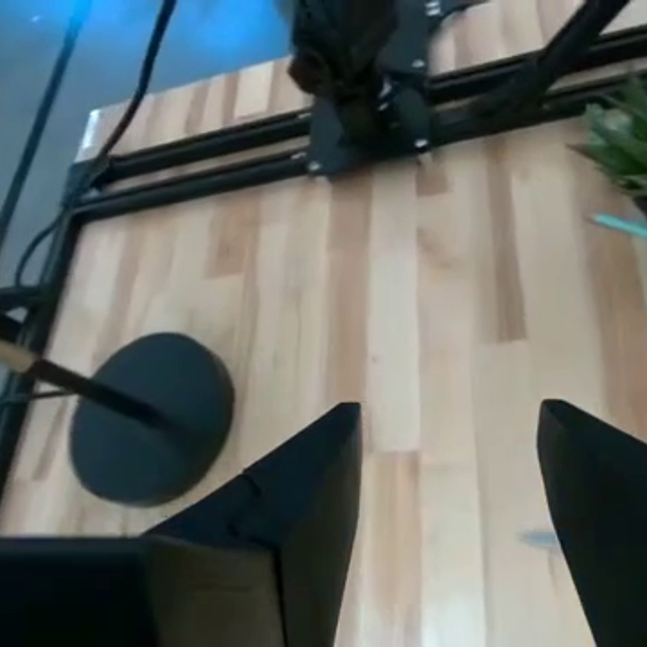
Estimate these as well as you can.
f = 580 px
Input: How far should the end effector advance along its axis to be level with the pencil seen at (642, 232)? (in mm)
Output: Around 363 mm
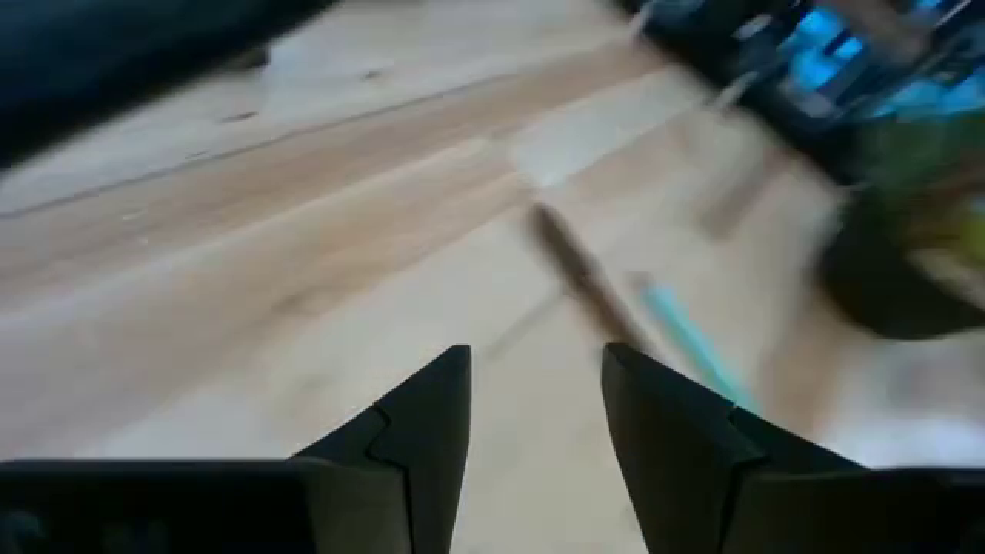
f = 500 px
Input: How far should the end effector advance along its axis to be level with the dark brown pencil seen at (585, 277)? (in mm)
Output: Around 120 mm
